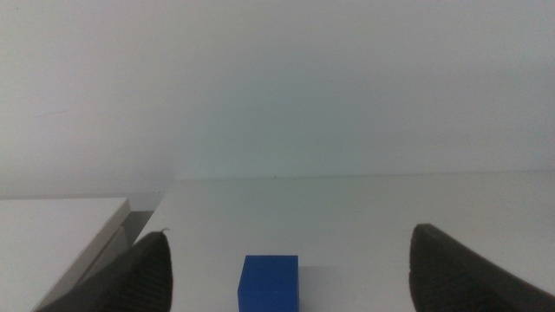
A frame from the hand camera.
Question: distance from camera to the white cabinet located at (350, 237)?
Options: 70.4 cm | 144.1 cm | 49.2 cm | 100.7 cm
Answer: 49.2 cm

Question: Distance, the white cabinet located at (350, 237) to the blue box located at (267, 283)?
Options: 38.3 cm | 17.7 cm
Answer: 17.7 cm

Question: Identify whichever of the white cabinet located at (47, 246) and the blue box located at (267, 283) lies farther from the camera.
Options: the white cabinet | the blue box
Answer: the white cabinet

